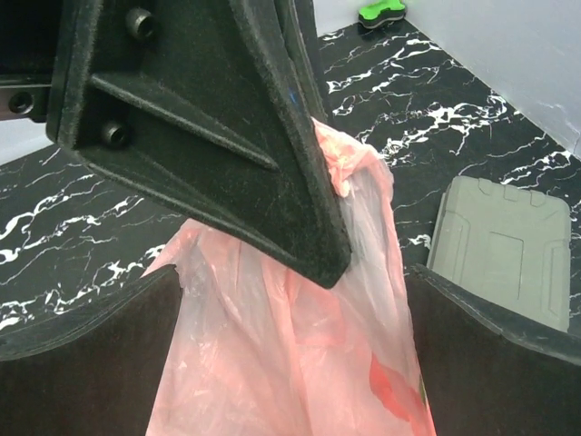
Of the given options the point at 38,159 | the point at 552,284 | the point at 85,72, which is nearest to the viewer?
the point at 85,72

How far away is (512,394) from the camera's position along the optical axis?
7.5 cm

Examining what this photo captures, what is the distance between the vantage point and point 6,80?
0.304 feet

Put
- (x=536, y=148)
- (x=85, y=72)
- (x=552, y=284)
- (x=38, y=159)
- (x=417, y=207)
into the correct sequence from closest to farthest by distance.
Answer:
(x=85, y=72) → (x=552, y=284) → (x=417, y=207) → (x=536, y=148) → (x=38, y=159)

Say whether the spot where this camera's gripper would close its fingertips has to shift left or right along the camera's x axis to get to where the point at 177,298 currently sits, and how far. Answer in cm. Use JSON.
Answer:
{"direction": "left", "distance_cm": 3.6}

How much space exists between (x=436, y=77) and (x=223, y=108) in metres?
0.553

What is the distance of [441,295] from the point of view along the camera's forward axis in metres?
0.111

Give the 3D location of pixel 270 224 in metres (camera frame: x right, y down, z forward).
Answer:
(-0.005, 0.002, 0.107)

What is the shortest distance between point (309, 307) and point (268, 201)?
0.053 m

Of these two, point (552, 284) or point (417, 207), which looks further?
point (417, 207)

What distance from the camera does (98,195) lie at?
507 mm

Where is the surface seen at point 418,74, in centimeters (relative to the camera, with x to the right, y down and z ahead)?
(18.9, -21.2, 57.6)

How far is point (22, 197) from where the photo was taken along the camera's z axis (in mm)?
516

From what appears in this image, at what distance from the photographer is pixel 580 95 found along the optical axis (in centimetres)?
43.7

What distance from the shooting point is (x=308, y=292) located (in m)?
0.138

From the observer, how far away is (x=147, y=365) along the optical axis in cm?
11.7

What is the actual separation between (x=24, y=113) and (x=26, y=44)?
0.016m

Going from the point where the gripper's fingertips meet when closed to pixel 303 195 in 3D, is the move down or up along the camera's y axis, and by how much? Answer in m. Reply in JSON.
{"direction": "up", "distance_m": 0.025}

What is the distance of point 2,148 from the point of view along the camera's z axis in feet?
1.799

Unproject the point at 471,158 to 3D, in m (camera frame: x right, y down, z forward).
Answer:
(0.226, -0.074, 0.486)

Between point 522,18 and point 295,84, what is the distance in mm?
500

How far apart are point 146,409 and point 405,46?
633mm

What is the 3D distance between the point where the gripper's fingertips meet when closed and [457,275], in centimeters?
26.3

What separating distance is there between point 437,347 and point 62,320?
3.94 inches

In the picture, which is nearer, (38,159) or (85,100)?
(85,100)

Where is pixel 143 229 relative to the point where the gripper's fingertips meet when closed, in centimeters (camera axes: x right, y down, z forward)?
(-16.9, -0.6, 32.3)

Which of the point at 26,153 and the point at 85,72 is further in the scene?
the point at 26,153
